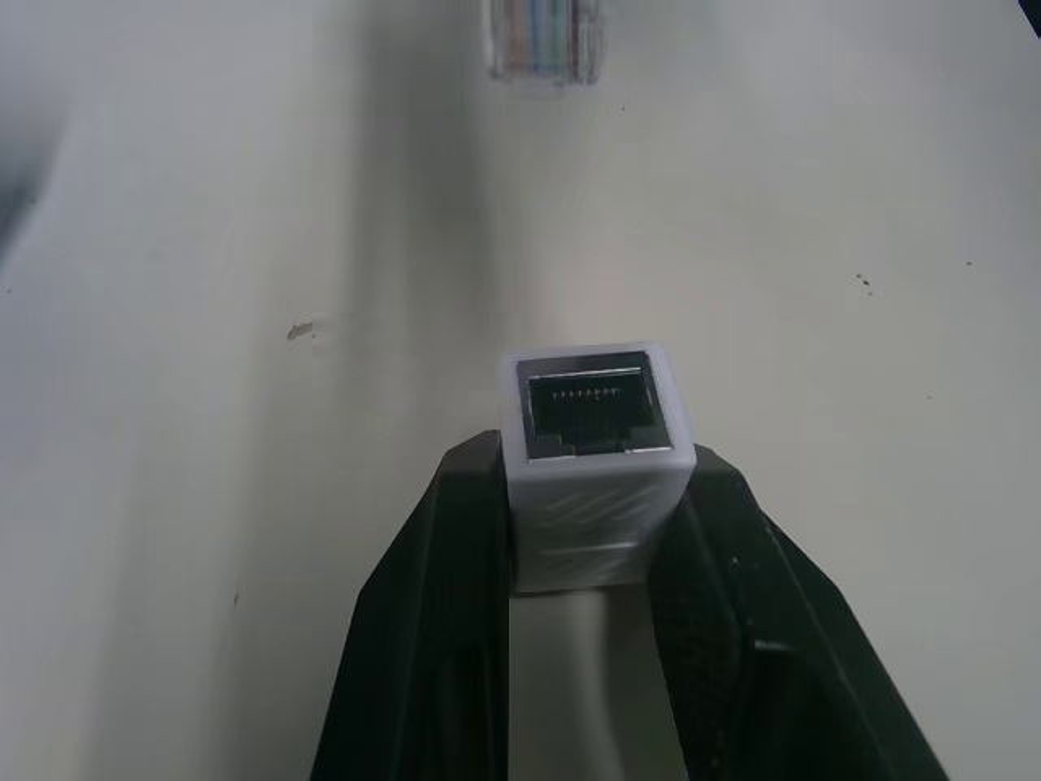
Measure the width of the white coupler from the image. Reply in plain English.
The white coupler has a width of 21 millimetres.

What is the depth value of the white coupler? Reply in plain English.
The white coupler has a depth from the camera of 74 millimetres.

